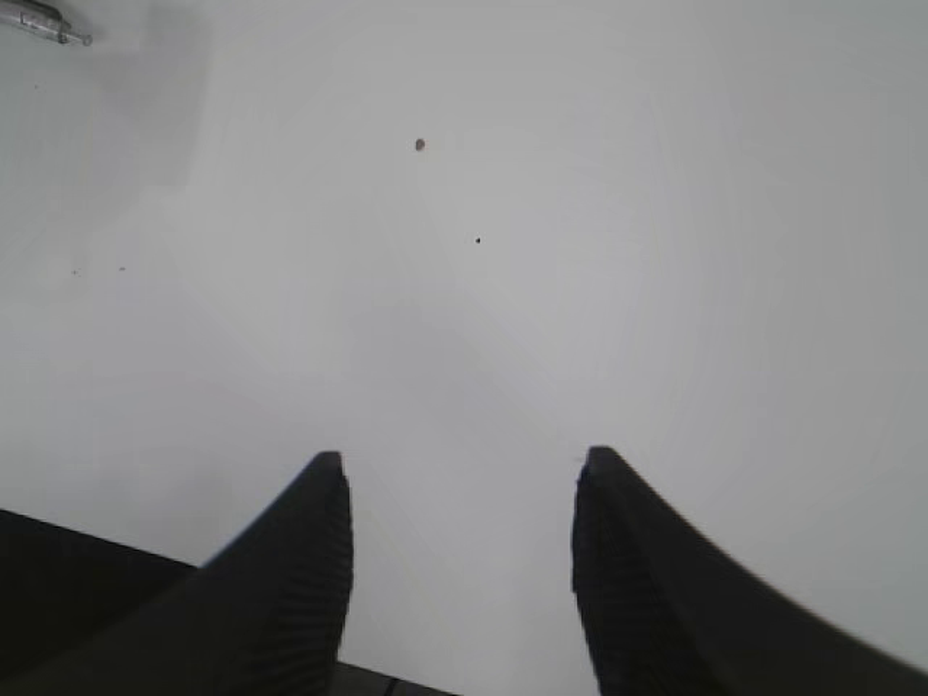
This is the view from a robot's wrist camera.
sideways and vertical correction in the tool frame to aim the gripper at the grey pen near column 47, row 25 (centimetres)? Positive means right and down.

(-19.3, -6.0)

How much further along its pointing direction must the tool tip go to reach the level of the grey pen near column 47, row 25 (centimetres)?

27.8

